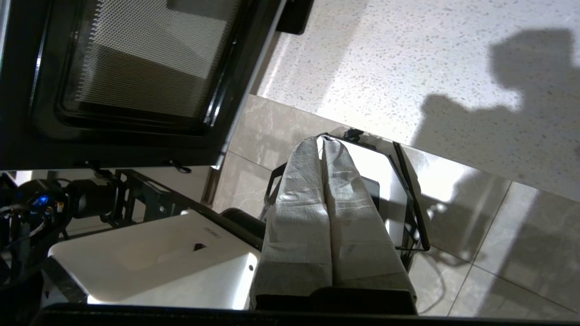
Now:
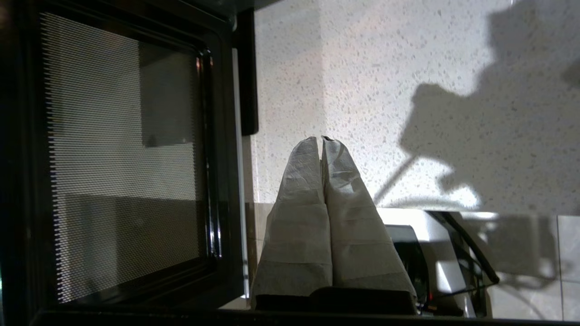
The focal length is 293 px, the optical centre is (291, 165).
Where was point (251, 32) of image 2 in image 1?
out of view
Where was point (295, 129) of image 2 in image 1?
[341, 44]
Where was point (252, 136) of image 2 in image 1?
[294, 37]
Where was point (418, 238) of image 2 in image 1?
[380, 195]
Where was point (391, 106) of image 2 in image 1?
[445, 53]
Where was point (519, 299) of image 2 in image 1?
[434, 269]
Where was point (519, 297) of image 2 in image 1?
[435, 268]
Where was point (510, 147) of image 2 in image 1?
[529, 123]
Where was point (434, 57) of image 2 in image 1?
[506, 21]
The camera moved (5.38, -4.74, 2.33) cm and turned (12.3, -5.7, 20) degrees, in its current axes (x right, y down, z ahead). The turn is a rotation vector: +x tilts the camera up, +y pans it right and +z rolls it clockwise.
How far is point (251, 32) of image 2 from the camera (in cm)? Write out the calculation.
In image 1: out of view, so can't triangulate
Depth by eye ≈ 38.6 cm
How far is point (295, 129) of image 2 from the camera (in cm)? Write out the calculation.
In image 1: (341, 44)
Lens distortion: small
Corrected for the turn = (341, 44) rotated by (-12.3, 5.7, -20) degrees = (335, 96)
Shift in x = 335 − 295 = 40 px
Pixels from centre = 335 − 291 = 44 px
Depth = (focal length × move right − pixels from centre × move ahead) / shift = (293 × 5.38 − 44 × 2.33) / 40 = (1576.34 − 102.52) / 40 = 1473.82 / 40 = 36.8 cm
